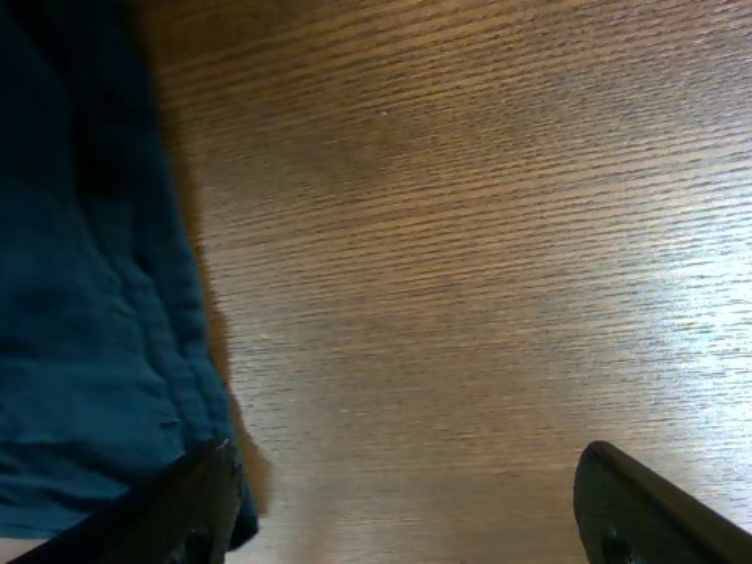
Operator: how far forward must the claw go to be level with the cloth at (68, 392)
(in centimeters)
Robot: about 9.4 cm
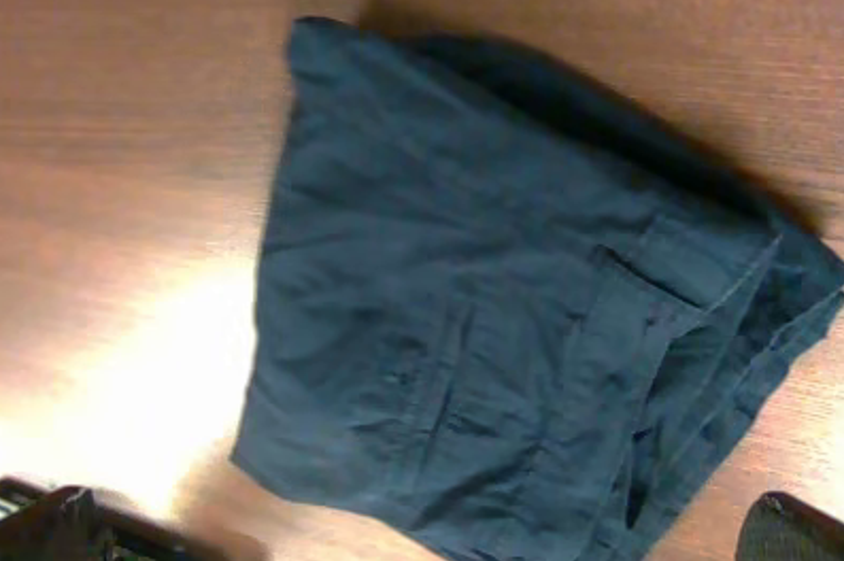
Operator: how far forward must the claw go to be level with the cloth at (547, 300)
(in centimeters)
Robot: about 21.6 cm
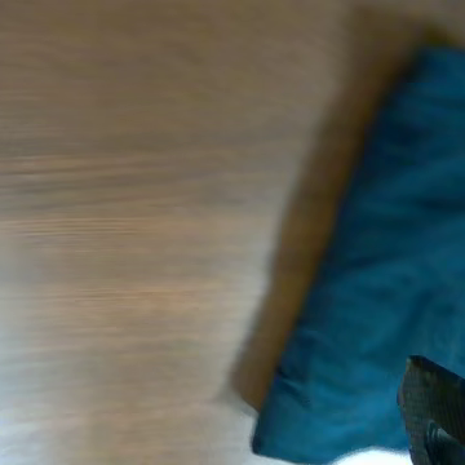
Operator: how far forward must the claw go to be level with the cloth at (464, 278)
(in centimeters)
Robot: about 16.0 cm
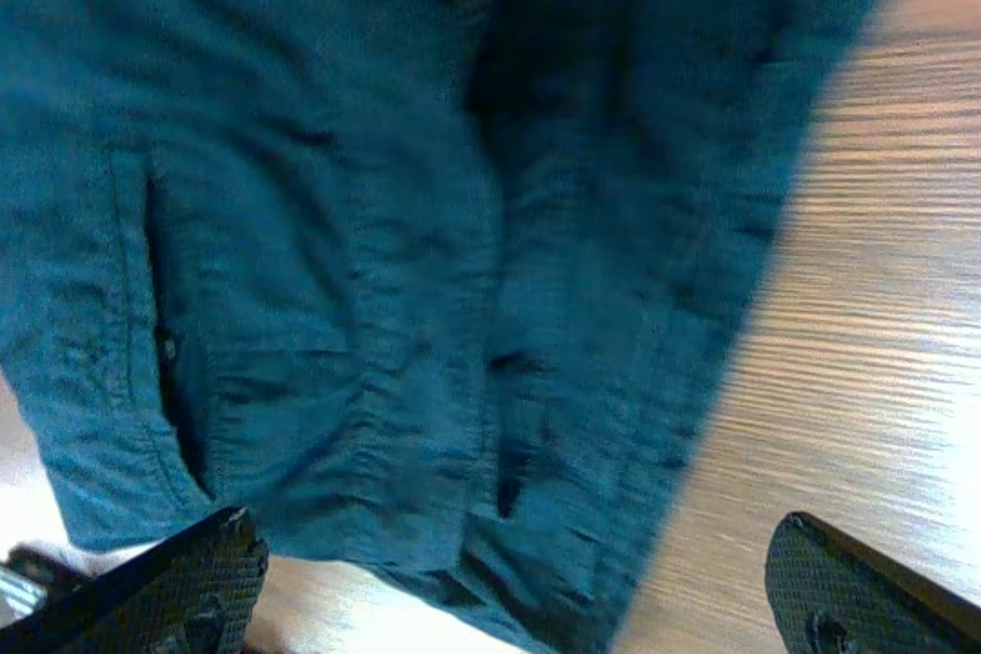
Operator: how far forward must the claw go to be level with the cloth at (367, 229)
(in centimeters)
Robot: about 9.3 cm
